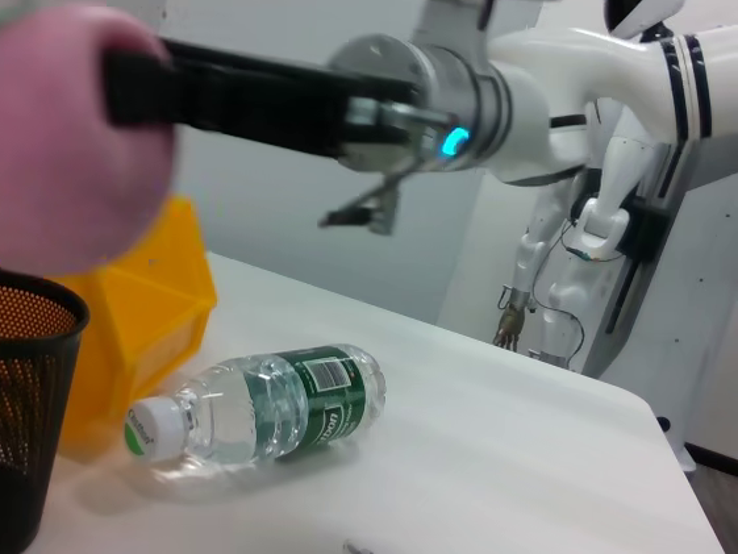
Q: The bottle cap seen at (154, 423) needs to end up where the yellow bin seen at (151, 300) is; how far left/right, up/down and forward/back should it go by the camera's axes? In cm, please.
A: left 2.7 centimetres, up 5.1 centimetres, forward 13.0 centimetres
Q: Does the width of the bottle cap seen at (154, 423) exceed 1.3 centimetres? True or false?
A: true
